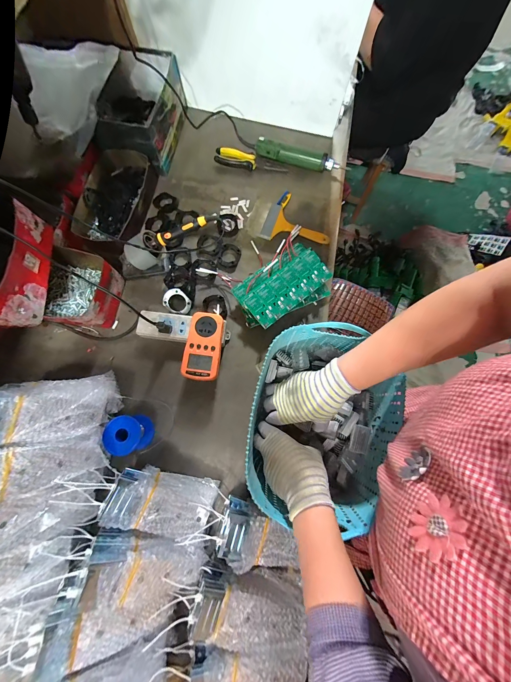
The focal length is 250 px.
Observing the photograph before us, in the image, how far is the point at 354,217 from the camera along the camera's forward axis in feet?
4.927

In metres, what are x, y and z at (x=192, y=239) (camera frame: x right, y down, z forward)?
(-0.152, -0.246, 0.596)

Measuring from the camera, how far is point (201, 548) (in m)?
0.398

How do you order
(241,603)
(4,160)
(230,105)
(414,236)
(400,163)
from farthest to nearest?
(414,236) > (400,163) > (230,105) > (4,160) > (241,603)

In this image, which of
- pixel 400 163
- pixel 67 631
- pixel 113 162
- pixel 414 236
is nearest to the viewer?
pixel 67 631

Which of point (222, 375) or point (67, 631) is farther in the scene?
point (222, 375)

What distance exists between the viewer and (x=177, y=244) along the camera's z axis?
59.0 centimetres

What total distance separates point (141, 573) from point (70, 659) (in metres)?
0.106

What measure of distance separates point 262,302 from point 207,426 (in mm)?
279

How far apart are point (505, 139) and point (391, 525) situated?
2.532 m

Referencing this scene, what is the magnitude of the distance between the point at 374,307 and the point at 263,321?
20.20 inches

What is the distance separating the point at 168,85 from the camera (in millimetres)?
547

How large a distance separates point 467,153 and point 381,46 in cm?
143.5

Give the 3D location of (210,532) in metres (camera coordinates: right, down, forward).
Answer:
(-0.076, 0.324, 0.418)

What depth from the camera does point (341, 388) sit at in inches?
13.92

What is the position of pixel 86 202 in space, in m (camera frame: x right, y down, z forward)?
(-0.380, -0.311, 0.554)

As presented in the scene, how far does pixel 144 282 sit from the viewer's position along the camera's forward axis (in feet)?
1.853

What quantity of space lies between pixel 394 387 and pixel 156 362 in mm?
454

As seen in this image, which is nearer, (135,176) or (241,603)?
(241,603)

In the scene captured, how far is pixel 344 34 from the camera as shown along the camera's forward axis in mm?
479

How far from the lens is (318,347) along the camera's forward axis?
465 mm

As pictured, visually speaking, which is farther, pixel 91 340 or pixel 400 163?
pixel 400 163

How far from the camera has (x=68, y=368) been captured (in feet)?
1.691
